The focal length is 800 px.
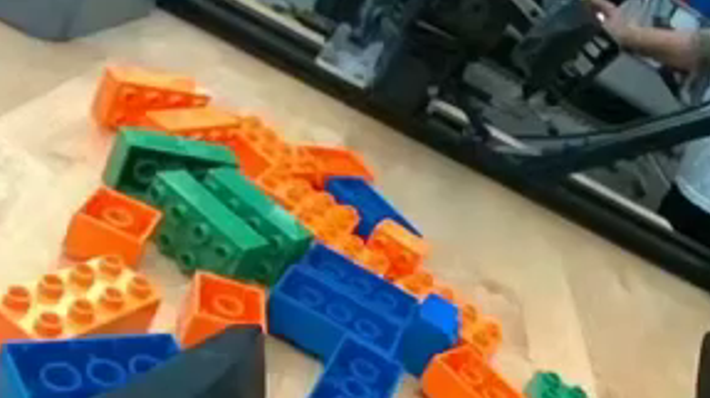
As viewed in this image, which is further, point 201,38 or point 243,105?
point 201,38

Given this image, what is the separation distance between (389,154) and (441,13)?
0.426ft

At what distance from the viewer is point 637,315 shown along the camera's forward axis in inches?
24.86

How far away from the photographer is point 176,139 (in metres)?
0.45

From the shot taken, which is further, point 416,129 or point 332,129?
point 416,129

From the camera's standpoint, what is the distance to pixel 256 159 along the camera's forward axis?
0.52 meters

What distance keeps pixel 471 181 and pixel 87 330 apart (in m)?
0.47

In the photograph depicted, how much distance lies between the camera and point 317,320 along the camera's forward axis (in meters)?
0.37

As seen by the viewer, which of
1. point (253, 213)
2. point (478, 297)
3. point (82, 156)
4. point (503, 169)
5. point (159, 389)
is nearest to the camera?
point (159, 389)

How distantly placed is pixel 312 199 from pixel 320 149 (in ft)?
0.25

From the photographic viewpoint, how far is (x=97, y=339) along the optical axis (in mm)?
299

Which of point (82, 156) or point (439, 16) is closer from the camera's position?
point (82, 156)

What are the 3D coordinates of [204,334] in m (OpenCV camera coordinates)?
(-0.063, 0.058, 0.343)

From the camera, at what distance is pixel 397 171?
25.92 inches

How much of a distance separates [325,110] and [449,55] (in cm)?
12.4

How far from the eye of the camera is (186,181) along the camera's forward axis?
0.41 meters

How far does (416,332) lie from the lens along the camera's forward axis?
1.319ft

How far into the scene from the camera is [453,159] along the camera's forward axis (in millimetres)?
755

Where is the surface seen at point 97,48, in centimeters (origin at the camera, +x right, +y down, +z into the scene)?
(-18.3, -10.8, 59.3)

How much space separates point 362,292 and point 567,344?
0.19m

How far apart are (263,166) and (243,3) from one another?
0.33 m

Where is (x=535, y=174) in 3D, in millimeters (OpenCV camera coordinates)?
(172, -23, 755)

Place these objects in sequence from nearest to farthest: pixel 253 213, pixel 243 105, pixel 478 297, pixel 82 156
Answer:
1. pixel 253 213
2. pixel 82 156
3. pixel 478 297
4. pixel 243 105
